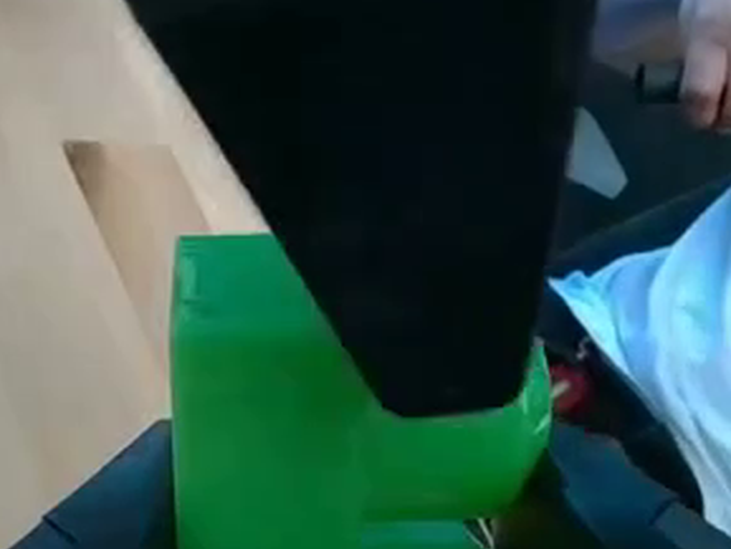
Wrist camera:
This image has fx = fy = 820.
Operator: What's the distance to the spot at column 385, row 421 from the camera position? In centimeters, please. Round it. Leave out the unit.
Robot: 7
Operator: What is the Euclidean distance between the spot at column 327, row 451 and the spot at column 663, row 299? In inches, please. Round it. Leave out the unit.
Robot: 32
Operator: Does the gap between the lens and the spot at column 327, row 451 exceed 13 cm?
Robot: no
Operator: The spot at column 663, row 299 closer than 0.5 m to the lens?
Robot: no
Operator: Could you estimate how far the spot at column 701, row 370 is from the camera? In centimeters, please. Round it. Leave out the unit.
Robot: 78
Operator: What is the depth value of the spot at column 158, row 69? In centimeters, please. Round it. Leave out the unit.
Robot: 30
